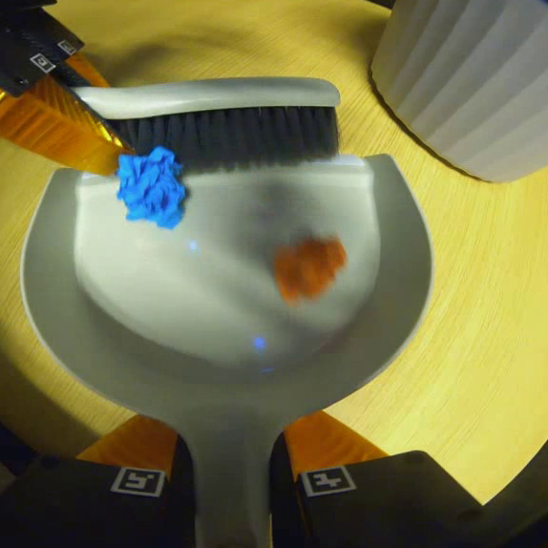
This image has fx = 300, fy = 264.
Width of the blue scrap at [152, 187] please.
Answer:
3.8 cm
